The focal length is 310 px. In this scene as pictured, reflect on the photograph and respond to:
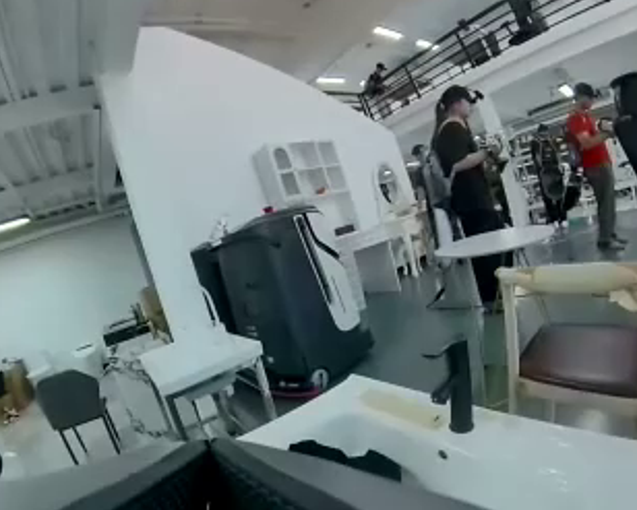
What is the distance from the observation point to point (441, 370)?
175.6cm

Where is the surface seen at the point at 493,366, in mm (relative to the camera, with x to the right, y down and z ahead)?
(974, 565, 1657)

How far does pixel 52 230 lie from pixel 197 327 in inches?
143.67

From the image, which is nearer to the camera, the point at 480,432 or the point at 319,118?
the point at 480,432

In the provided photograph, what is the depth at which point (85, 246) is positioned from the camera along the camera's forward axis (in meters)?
3.925

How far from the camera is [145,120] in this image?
189.8 cm

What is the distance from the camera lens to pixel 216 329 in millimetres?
1802

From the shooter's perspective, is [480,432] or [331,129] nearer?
[480,432]

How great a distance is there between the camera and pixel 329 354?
6.141 ft

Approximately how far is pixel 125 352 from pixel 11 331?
10.636 feet

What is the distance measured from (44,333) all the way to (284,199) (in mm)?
4001

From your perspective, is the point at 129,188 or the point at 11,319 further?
the point at 11,319

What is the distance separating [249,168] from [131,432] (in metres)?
2.858

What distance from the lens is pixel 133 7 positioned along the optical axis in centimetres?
133.9

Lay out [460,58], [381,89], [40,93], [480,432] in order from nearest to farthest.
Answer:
[480,432] → [40,93] → [460,58] → [381,89]

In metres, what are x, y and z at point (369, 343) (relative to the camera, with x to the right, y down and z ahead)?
(0.355, 0.586, 2.125)

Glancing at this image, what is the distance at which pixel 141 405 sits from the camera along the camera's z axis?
1.749 metres

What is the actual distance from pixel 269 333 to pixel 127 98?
6.173 ft

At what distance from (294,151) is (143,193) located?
2019 mm

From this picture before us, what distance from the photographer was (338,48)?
20.912ft

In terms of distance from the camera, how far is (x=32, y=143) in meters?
2.185

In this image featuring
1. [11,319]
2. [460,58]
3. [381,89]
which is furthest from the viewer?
[381,89]

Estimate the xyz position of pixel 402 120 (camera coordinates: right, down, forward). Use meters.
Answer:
(1.750, -2.659, 6.400)
